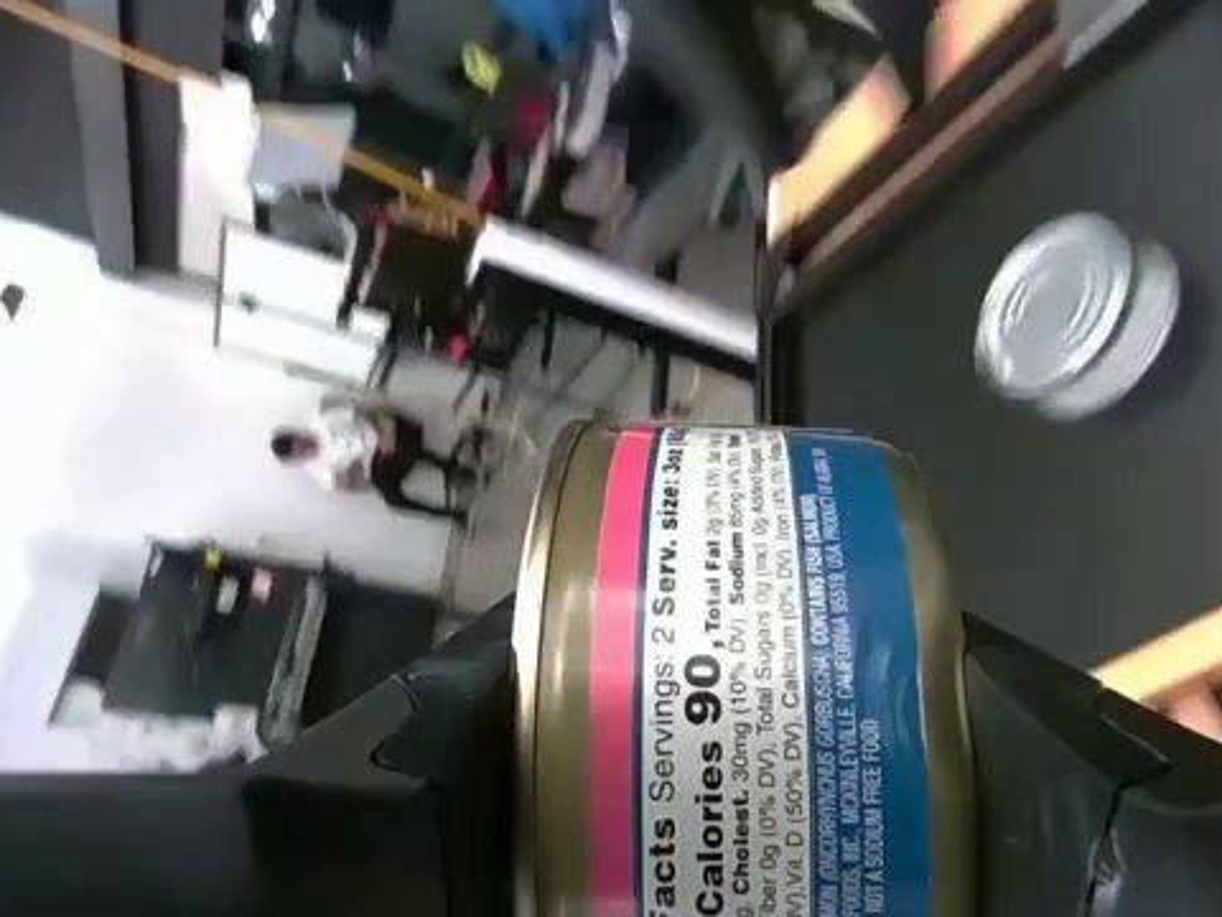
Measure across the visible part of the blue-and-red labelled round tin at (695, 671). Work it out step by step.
Real size ≈ 4.2 cm
Opposite edges: (520, 671), (958, 671)
Size in the image = 958 - 520 = 438 px
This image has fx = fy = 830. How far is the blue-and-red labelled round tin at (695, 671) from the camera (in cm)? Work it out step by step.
Depth = focal length × real size / size in the image = 830 × 4.2 / 438 = 8.0 cm
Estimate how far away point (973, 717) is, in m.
0.08
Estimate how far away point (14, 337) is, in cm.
400.4
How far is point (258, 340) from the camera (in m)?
4.07
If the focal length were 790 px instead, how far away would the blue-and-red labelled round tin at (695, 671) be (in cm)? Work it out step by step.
Depth = focal length × real size / size in the image = 790 × 4.2 / 438 = 7.6 cm
